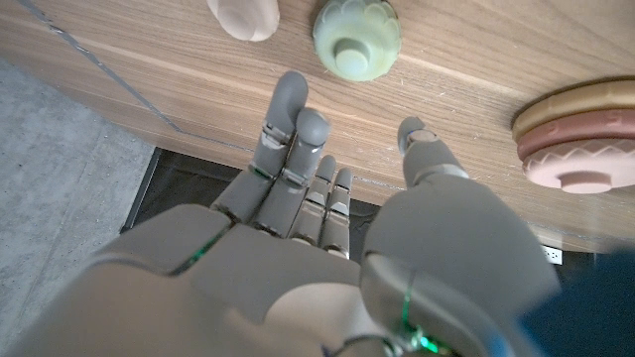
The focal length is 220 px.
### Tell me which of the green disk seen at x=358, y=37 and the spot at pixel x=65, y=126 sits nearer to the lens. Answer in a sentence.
Between the green disk seen at x=358, y=37 and the spot at pixel x=65, y=126, the one closer to the camera is the green disk seen at x=358, y=37.

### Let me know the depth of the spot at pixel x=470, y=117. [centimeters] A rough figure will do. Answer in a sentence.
The distance from the camera to the spot at pixel x=470, y=117 is 23 cm.

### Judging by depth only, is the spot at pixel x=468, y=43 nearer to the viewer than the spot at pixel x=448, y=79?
Yes

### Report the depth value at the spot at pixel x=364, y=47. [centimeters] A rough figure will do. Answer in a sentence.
The estimated depth of the spot at pixel x=364, y=47 from the camera is 15 cm.

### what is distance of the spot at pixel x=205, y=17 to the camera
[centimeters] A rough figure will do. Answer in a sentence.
The distance from the camera to the spot at pixel x=205, y=17 is 19 cm.

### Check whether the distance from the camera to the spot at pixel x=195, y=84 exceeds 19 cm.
Yes

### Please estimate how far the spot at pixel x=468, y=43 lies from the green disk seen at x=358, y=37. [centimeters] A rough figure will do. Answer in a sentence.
The vector from the spot at pixel x=468, y=43 to the green disk seen at x=358, y=37 has a length of 8 cm.

